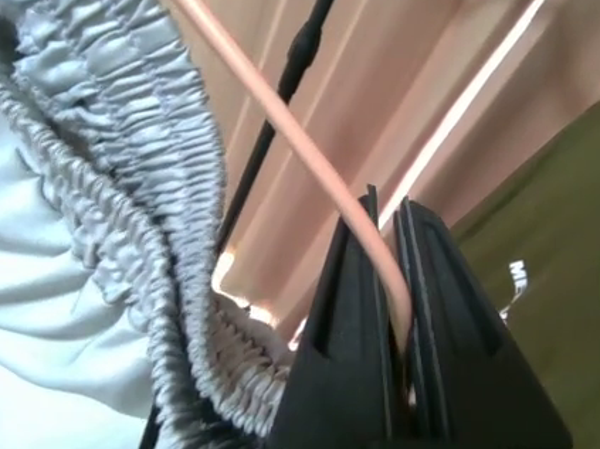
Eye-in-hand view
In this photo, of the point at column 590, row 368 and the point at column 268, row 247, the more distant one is the point at column 268, row 247.
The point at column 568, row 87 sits 0.502 m from the camera.
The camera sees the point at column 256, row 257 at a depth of 1.093 m.
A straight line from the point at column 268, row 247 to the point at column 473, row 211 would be 0.522 m long.
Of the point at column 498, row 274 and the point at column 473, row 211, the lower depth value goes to the point at column 498, row 274.
